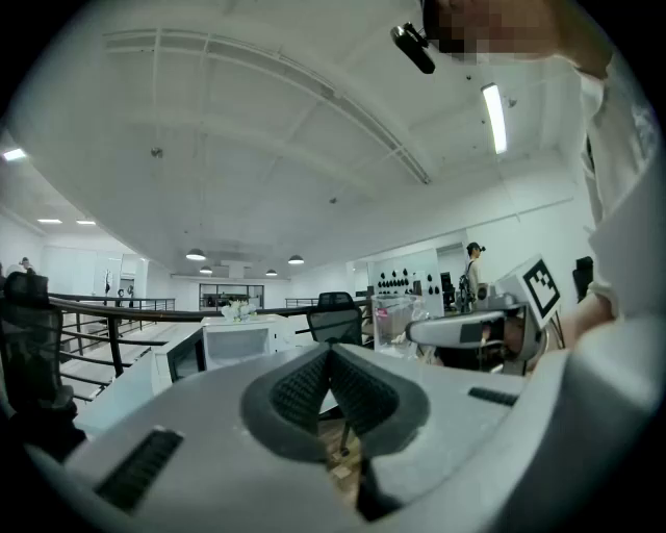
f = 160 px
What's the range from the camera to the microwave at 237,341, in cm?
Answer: 75.4 cm
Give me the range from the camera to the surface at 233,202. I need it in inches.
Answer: 137.9 in
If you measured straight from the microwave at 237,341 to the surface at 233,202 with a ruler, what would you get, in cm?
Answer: 399.3 cm
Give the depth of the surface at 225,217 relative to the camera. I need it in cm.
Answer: 392.8 cm
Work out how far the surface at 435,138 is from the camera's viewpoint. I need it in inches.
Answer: 79.4 in
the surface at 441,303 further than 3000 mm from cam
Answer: Yes
